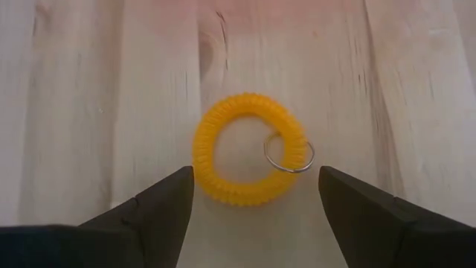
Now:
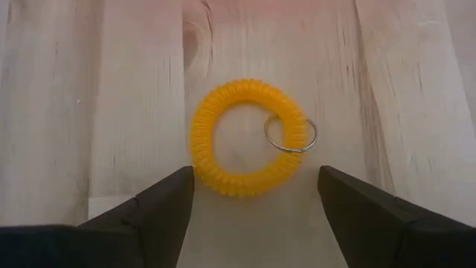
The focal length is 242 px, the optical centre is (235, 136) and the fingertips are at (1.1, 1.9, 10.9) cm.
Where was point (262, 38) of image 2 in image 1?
[275, 48]
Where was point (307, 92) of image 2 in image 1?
[319, 102]
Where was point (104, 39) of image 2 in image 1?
[123, 50]
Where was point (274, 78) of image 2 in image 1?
[285, 87]
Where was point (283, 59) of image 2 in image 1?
[295, 69]
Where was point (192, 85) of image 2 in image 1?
[208, 93]
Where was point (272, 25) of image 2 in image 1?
[285, 36]
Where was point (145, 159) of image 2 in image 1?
[162, 166]
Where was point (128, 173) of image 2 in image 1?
[147, 179]
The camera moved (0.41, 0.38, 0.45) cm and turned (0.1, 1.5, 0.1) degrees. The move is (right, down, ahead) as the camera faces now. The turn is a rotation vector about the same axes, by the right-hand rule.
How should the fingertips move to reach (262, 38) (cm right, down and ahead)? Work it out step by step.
Match in image 1: (275, 48)
Lens distortion: small
Without the rotation = (275, 48) rotated by (-0.1, -1.5, -0.1) degrees = (268, 49)
Disparity in y = 49 - 38 = 11 px
Pixels from centre = 49 - 136 = -87 px
Depth = (focal length * move down - pixels from centre * move ahead) / disparity = (242 * 0.38 - (-87) * 0.45) / 11 = (91.96 - (-39.15)) / 11 = 131.11 / 11 = 11.9 cm
Right of the camera = (x - centre x) * depth / focal length = (262 - 235) * 11.9 / 242 = 1.3 cm
Down from the camera = (y - centre y) * depth / focal length = (38 - 136) * 11.9 / 242 = -4.8 cm
From the fingertips = (right, down, depth) - fingertips = (1.3, -4.8, 11.9) - (1.1, 1.9, 10.9) = (0.2, -6.7, 1.0) cm
If I closed now, would that point be between the fingertips? no
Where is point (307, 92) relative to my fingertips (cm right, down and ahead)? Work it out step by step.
Match in image 1: (319, 102)
Lens distortion: small, but the parallax is too slight for a reliable depth
Estimated depth: about 11.9 cm
Right of the camera = (x - centre x) * depth / focal length = (307 - 235) * 11.9 / 242 = 3.5 cm
Down from the camera = (y - centre y) * depth / focal length = (92 - 136) * 11.9 / 242 = -2.2 cm
From the fingertips = (right, down, depth) - fingertips = (3.5, -2.2, 11.9) - (1.1, 1.9, 10.9) = (2.4, -4.1, 1.0) cm
If I closed now, would that point be between the fingertips? no
